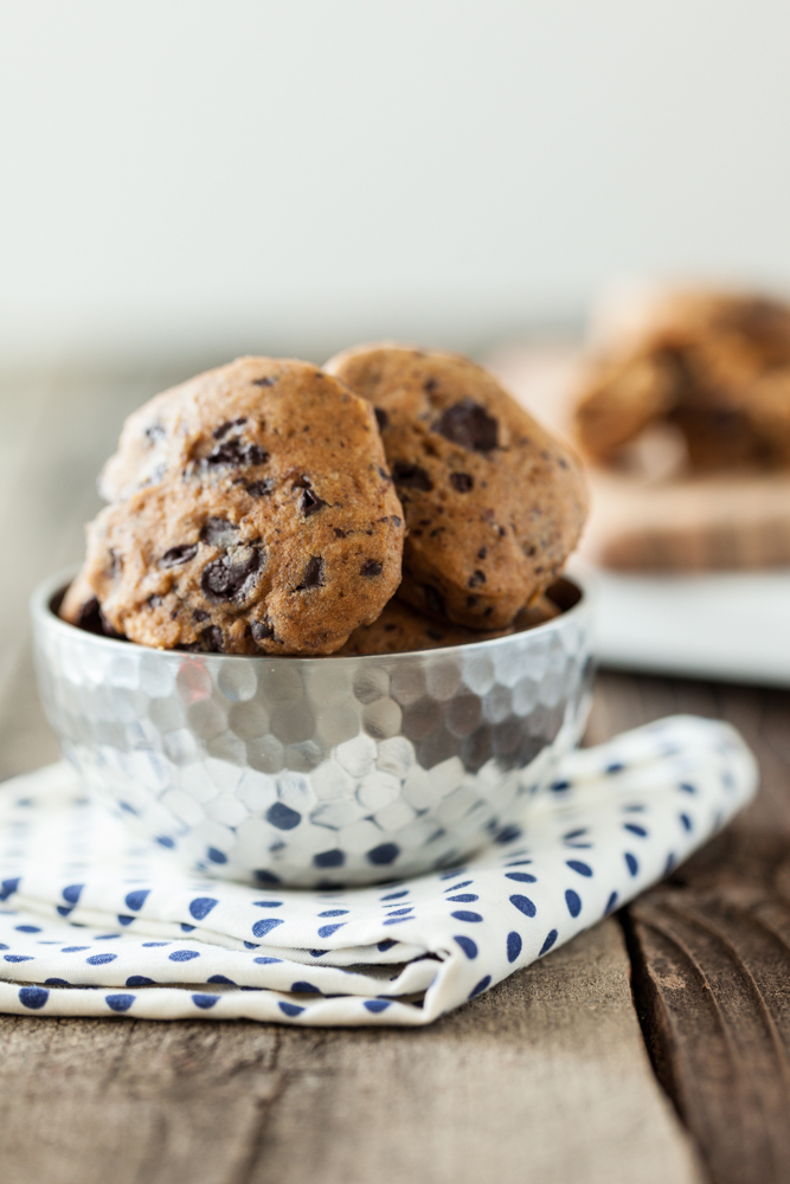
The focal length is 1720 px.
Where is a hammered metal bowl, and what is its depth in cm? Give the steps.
Position in the image: (316, 744)
Edges: (60, 744), (572, 744)
Apparent span = 572 - 60 = 512 px
True span ≈ 11.1 cm
Distance from the camera = focal length · true span / apparent span = 1720 · 11.1 / 512 = 37.3 cm
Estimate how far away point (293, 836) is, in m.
0.37
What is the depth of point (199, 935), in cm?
36.2
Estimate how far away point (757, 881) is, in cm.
41.3
